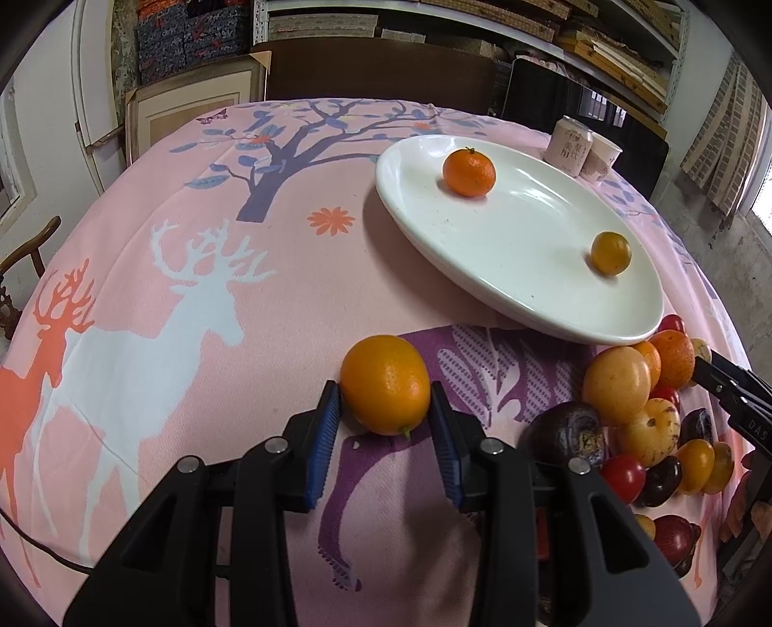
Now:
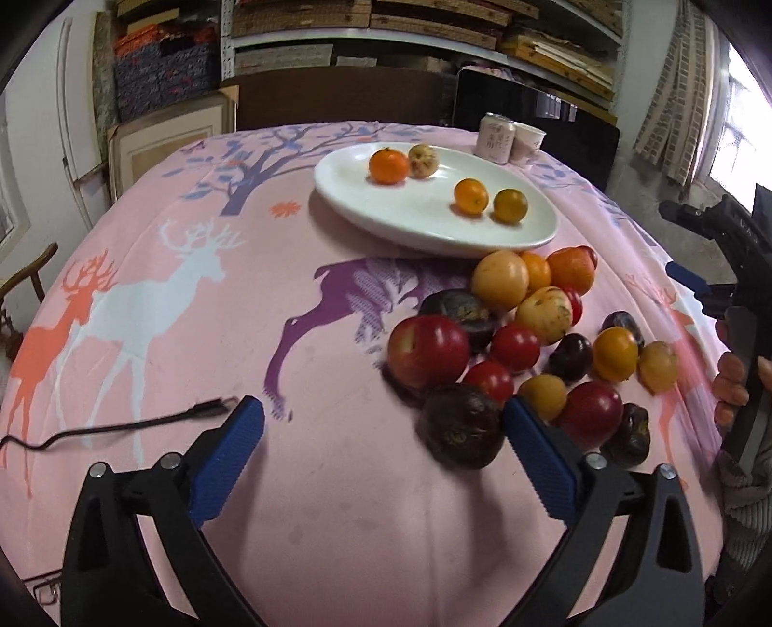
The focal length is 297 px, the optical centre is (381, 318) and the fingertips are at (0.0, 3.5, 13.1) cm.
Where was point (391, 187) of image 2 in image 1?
[470, 202]
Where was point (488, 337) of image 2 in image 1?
[599, 474]
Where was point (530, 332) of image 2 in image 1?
[637, 462]
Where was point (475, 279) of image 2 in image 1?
[594, 385]
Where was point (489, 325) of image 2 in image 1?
[601, 453]
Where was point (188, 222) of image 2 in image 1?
[192, 227]
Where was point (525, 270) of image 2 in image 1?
[651, 386]
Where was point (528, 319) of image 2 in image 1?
[639, 445]
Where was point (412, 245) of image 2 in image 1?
[516, 317]
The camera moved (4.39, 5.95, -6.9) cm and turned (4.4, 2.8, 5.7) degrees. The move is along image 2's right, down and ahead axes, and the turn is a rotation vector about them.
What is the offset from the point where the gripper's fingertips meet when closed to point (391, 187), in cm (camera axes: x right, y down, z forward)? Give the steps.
In image 1: (470, 202)
Lens distortion: too large to triangulate
Depth ~ 30.8 cm
Right of the camera ~ 1.1 cm
Down from the camera ~ -14.6 cm
Offset = (right, down, depth) - fingertips = (1.1, -14.6, 30.8) - (0.0, 3.5, 13.1) = (1.1, -18.1, 17.7) cm
Is that point where the fingertips would close? no
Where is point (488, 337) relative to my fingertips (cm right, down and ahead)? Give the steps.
In image 1: (599, 474)
Lens distortion: too large to triangulate
Depth ~ 16.7 cm
Right of the camera ~ 6.3 cm
Down from the camera ~ 1.2 cm
Offset = (right, down, depth) - fingertips = (6.3, 1.2, 16.7) - (0.0, 3.5, 13.1) = (6.3, -2.3, 3.6) cm
Is that point where the fingertips would close? no
